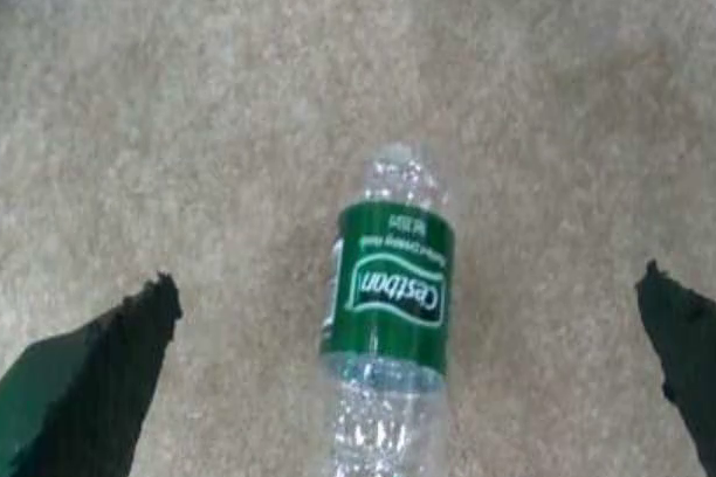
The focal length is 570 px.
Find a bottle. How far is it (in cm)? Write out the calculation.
Location: (385, 325)
Edge pixels: (324, 405), (447, 409)
Span in pixels = √((447 - 324)² + (409 - 405)²) = 123 px
True span ≈ 5.6 cm
Distance = focal length × true span / span in pixels = 570 × 5.6 / 123 = 26.0 cm
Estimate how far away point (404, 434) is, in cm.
25.2
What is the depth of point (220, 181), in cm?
32.7
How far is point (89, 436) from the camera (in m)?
0.089
